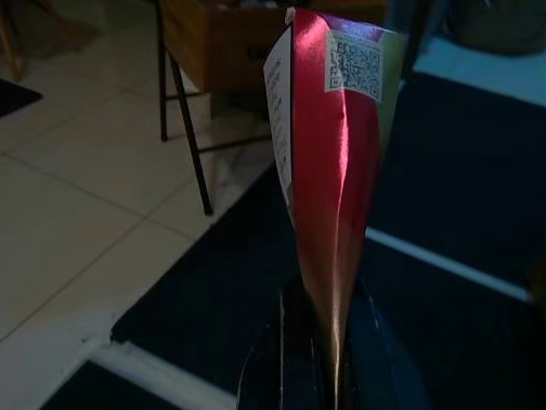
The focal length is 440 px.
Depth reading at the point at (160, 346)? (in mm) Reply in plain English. The camera is separated from the point at (160, 346) by 903mm.
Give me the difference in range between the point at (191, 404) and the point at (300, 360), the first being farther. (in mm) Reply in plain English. The depth of the point at (191, 404) minus the depth of the point at (300, 360) comes out to 749mm.
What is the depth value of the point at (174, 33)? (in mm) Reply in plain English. Seen from the camera, the point at (174, 33) lies at a depth of 1053mm.
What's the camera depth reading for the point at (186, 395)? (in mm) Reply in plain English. From the lens, the point at (186, 395) is about 836mm away.
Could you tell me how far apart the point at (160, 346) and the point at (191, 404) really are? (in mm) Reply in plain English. From the point at (160, 346) to the point at (191, 404) it is 139mm.
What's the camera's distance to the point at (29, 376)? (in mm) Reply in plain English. The depth at the point at (29, 376) is 905mm.
